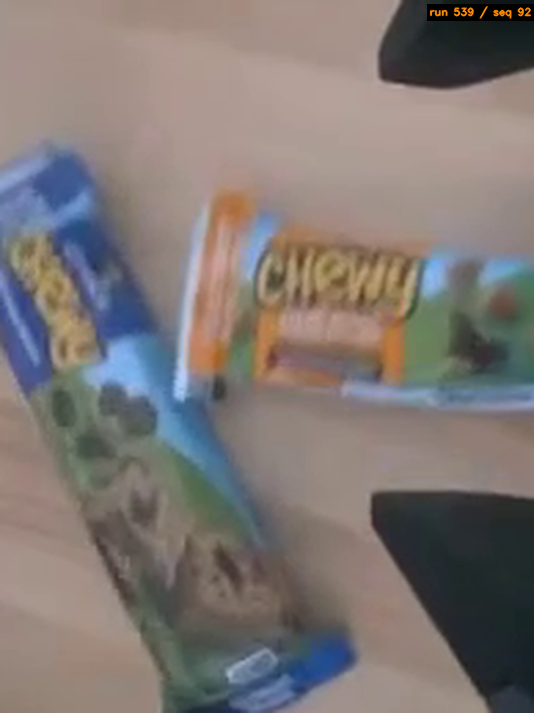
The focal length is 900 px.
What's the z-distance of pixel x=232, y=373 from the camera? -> 18.5 cm
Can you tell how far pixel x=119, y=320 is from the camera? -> 19.3 cm
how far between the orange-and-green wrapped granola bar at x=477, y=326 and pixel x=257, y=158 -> 6.6 cm
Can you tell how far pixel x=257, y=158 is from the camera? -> 20.0 cm
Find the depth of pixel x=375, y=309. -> 17.5 cm
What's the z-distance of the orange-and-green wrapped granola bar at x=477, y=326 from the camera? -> 16.7 cm
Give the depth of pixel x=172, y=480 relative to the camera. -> 18.4 cm
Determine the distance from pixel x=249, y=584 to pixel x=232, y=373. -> 4.3 cm
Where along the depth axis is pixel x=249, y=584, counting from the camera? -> 18.0 cm
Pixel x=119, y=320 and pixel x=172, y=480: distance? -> 3.6 cm
